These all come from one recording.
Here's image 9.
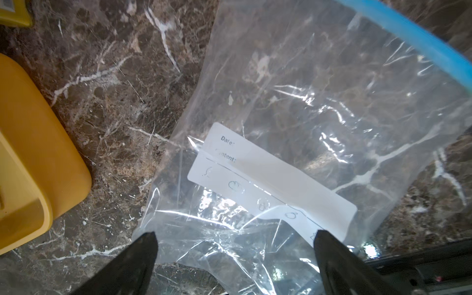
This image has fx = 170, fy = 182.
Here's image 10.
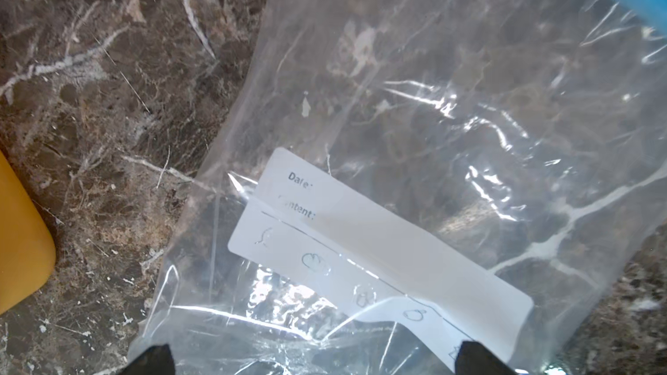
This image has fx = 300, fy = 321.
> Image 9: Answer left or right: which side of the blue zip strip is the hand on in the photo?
Left.
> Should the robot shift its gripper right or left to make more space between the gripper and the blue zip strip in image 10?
Left.
